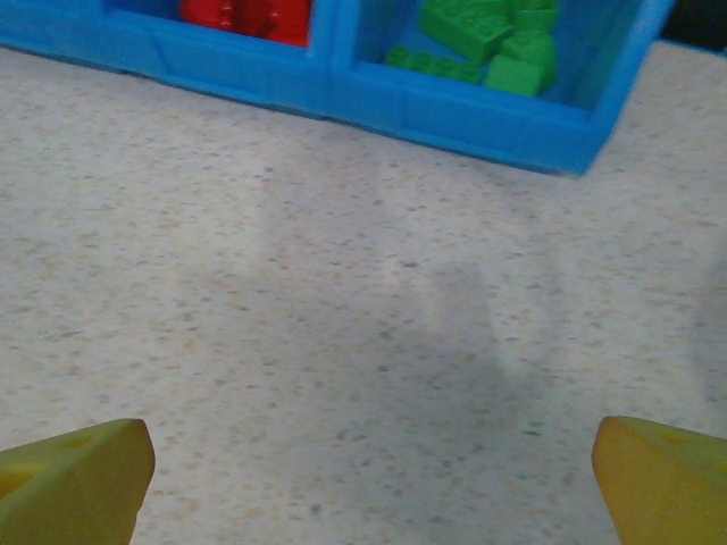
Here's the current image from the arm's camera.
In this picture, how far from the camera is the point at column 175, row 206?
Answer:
10.3 inches
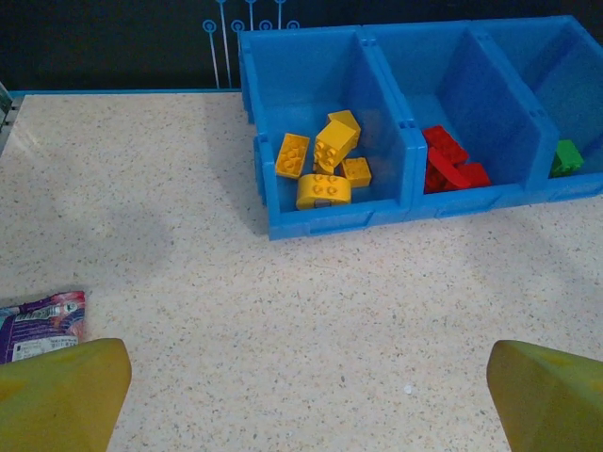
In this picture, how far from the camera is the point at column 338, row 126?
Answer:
16.9 inches
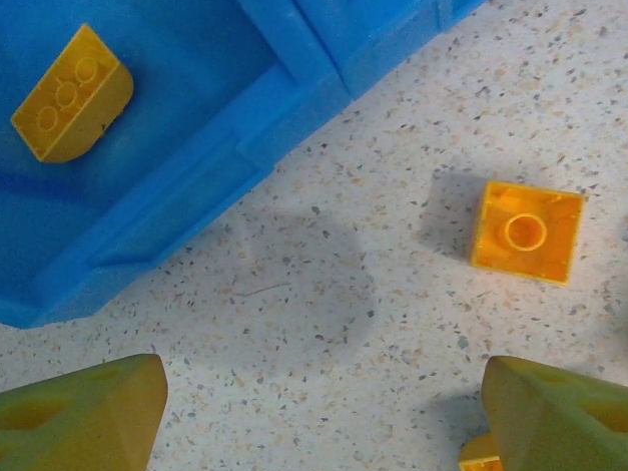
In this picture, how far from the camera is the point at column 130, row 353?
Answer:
8.0 inches
